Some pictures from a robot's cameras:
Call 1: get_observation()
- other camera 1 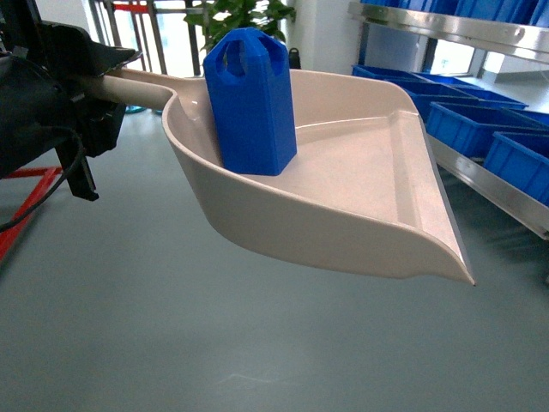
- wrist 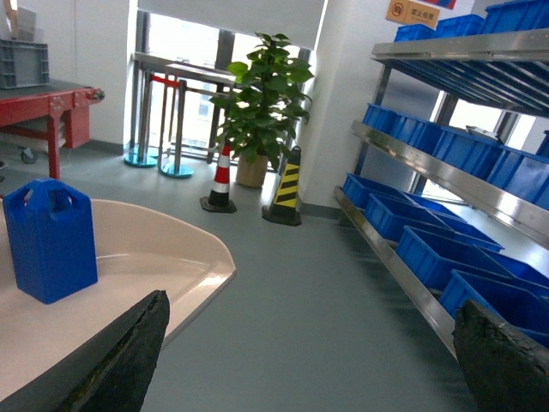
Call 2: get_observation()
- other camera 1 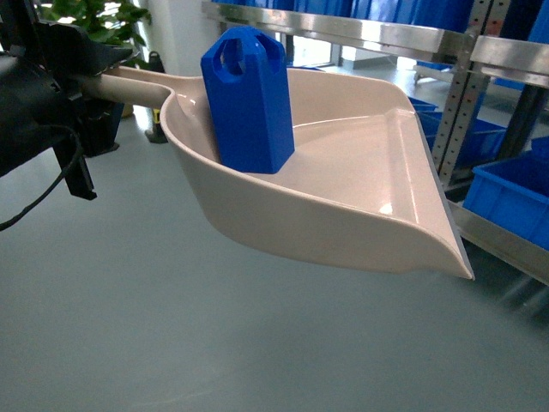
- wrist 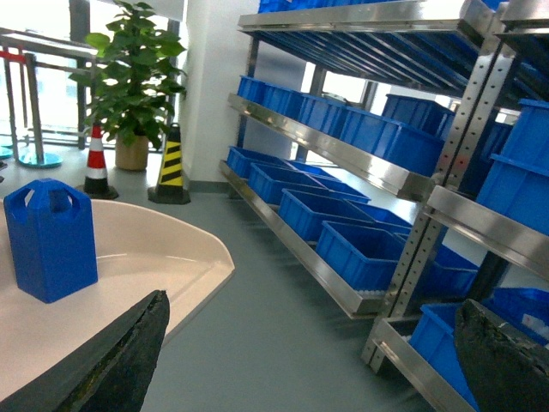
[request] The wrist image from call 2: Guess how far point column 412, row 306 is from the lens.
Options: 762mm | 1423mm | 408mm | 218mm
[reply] 1423mm
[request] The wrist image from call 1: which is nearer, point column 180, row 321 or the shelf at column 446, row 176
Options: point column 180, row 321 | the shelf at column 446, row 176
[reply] point column 180, row 321
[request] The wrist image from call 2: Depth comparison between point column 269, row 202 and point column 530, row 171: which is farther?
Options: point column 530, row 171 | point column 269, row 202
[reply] point column 269, row 202
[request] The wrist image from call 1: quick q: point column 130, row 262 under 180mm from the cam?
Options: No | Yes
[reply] No
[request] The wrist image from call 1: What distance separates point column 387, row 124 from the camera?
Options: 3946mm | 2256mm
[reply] 2256mm
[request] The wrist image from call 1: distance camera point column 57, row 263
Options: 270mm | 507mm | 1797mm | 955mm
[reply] 270mm
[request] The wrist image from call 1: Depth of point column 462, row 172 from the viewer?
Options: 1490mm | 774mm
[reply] 1490mm
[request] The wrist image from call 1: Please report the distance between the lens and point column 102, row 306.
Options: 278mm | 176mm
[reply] 278mm
